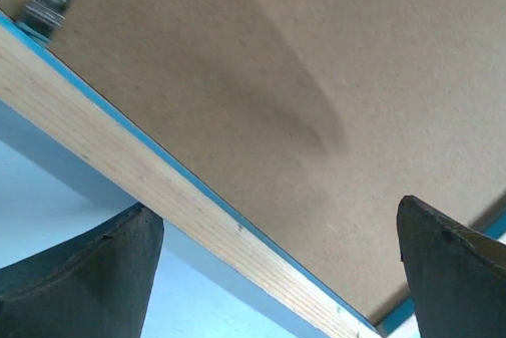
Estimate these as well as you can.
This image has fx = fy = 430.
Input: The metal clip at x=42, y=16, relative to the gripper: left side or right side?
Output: Left
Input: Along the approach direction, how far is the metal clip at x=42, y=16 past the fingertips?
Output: ~1.8 cm
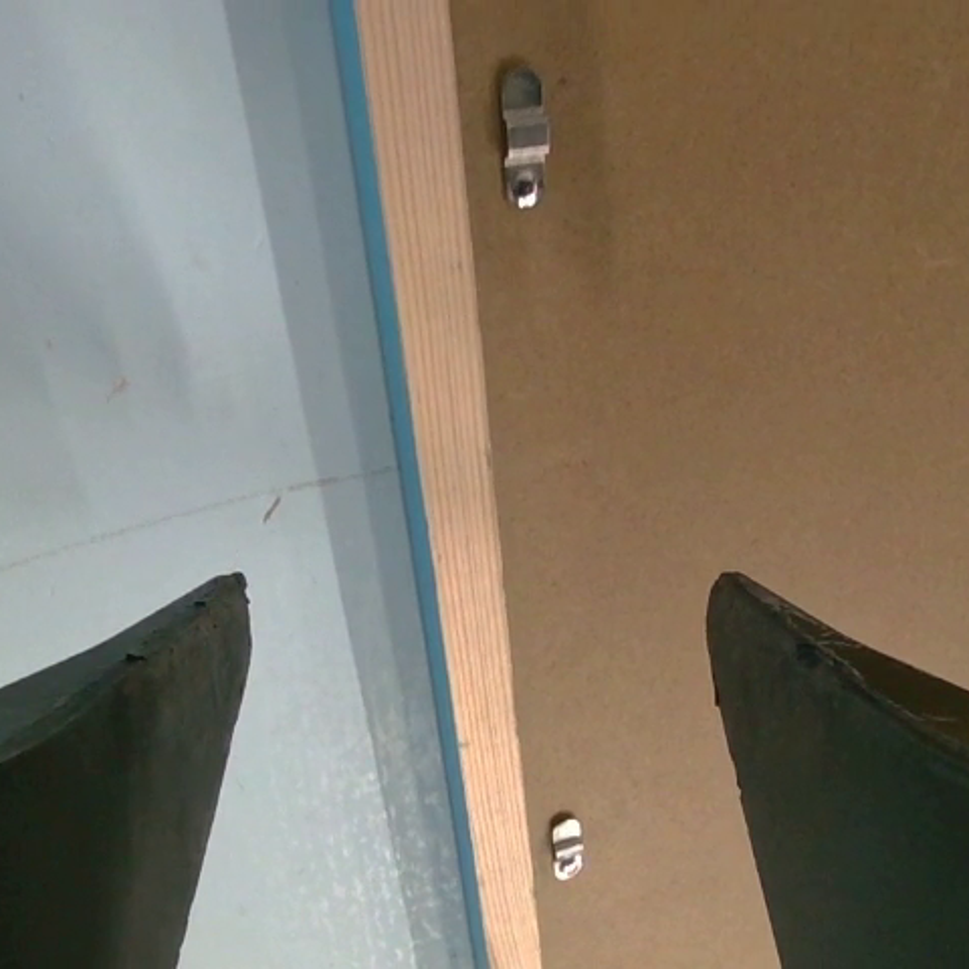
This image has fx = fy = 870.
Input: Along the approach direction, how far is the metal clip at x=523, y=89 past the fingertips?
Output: ~6.7 cm
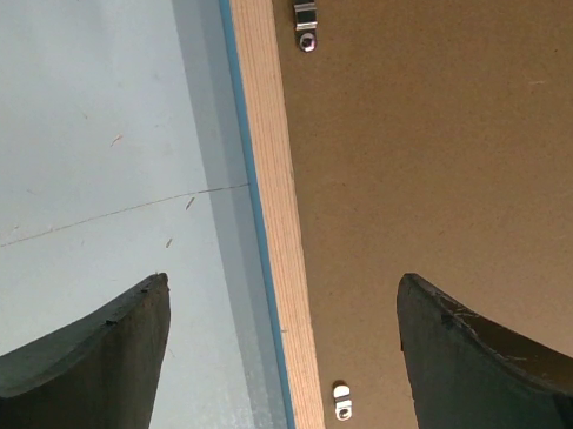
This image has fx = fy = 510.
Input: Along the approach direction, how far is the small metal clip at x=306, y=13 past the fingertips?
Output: ~9.7 cm
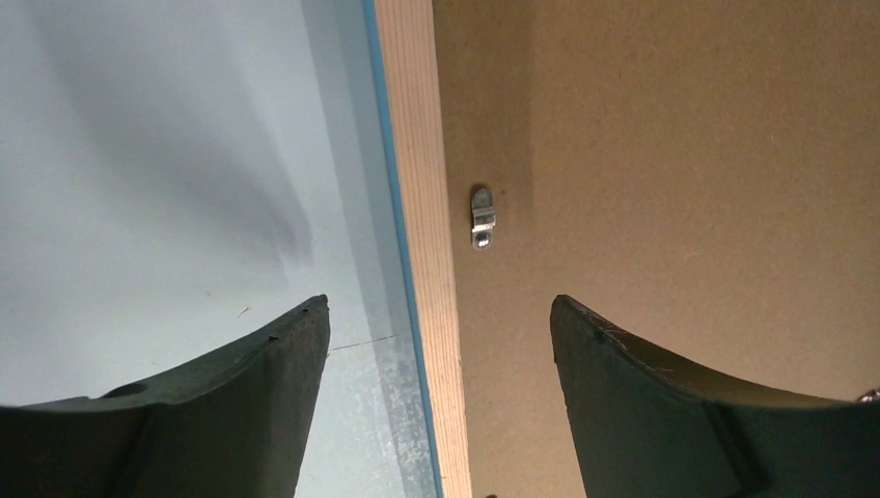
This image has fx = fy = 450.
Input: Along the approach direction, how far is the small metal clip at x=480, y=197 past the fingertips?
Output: ~3.5 cm
